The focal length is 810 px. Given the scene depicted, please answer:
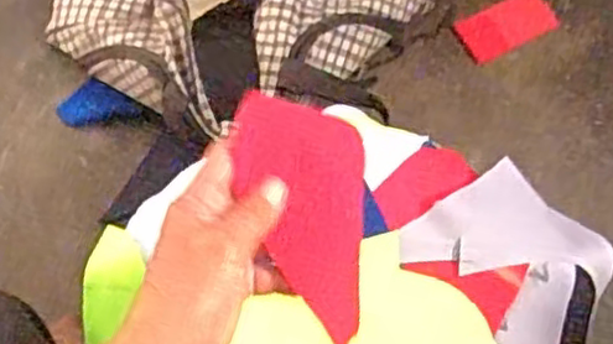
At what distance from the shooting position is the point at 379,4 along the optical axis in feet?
3.35

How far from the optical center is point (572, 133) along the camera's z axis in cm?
107.1

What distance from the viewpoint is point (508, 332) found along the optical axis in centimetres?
59.4

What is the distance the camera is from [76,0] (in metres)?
1.04

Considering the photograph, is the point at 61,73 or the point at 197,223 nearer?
the point at 197,223

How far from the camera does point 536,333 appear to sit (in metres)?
0.59

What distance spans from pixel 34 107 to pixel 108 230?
0.47 m

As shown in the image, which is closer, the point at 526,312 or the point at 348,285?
the point at 348,285

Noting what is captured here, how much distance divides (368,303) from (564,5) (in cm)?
70.2

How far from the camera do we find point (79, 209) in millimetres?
967

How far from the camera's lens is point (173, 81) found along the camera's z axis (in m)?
0.93

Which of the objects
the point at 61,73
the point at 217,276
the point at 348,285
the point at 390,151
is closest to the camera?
the point at 217,276

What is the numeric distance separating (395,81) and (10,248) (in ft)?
1.74

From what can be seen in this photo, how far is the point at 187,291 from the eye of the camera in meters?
0.40

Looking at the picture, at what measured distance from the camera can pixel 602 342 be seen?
3.177ft

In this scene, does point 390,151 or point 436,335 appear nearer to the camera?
point 436,335

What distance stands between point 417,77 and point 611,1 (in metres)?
0.30

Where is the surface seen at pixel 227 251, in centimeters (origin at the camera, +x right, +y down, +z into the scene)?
(-4.1, 4.1, 41.0)

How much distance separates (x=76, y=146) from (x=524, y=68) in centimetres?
59.7

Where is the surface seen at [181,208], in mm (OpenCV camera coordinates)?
(-67, 19, 422)

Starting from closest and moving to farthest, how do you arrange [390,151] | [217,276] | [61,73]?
[217,276]
[390,151]
[61,73]

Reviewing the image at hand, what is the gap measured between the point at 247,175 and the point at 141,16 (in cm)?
61.1

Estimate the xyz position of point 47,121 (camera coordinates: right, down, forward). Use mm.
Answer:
(-342, -66, 1032)
